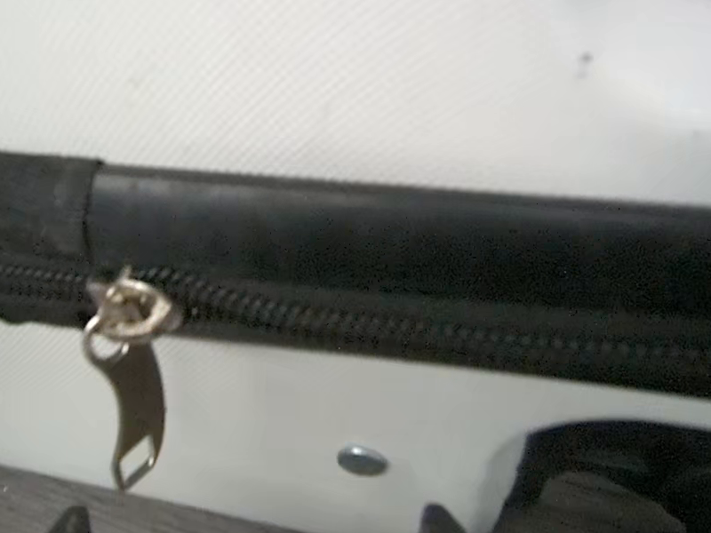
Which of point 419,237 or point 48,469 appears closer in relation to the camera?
point 419,237

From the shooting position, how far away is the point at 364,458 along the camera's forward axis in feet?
0.453

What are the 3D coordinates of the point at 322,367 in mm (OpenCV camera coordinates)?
(-7, 17, 115)

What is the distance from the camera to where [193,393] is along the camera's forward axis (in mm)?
130

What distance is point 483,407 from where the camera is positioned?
0.117 m

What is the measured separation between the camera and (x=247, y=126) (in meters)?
0.082

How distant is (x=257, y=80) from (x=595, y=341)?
0.057 metres

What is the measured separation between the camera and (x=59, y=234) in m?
0.090

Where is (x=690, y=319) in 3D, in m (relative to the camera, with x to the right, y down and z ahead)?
(0.042, 0.006, 0.087)

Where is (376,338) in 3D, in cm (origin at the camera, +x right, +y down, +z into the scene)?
(0.2, 1.0, 9.3)

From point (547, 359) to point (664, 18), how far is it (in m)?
0.044

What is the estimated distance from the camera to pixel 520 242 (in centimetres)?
8.3

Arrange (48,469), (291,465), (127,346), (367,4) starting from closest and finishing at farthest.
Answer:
1. (367,4)
2. (127,346)
3. (291,465)
4. (48,469)

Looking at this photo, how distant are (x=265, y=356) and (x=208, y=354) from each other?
12mm

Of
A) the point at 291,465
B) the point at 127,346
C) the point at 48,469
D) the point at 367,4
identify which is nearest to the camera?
the point at 367,4

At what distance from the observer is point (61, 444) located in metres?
0.166

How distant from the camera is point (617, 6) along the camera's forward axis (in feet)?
0.226

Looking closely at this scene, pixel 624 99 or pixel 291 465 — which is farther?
pixel 291 465

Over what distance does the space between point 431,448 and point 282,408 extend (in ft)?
0.103

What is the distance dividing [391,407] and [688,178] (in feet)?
0.215

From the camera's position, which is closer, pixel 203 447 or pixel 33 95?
pixel 33 95

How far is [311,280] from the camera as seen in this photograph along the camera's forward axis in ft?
0.293

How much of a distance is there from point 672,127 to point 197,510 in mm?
169
